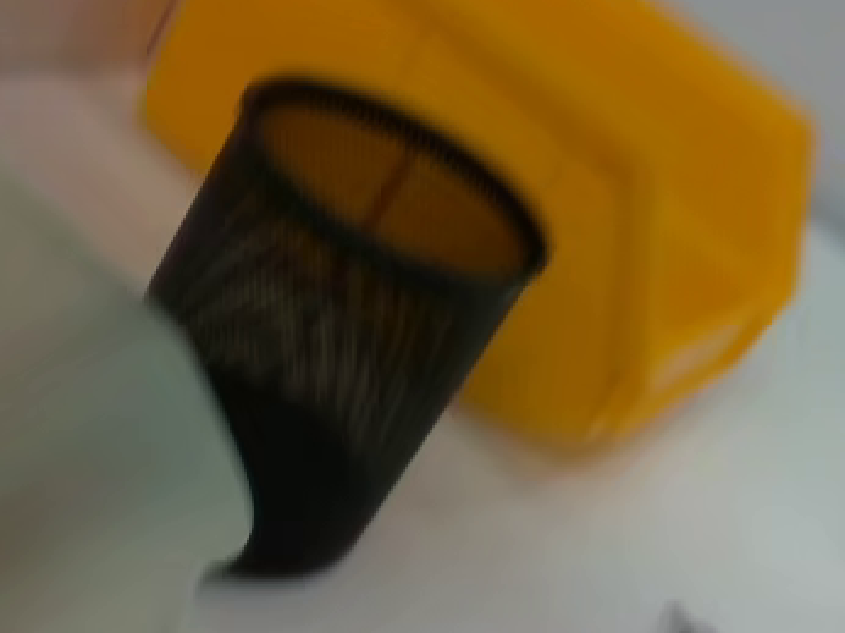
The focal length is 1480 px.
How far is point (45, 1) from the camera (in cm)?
48.4
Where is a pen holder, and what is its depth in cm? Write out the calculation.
Pixel: (348, 262)
Edge pixels: (174, 242), (435, 418)
Size in the image = √((435 - 174)² + (418 - 242)²) = 315 px
Real size ≈ 7.5 cm
Distance from the camera = focal length × real size / size in the image = 1480 × 7.5 / 315 = 35.2 cm
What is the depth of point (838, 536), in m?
0.55
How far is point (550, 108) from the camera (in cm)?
43.6
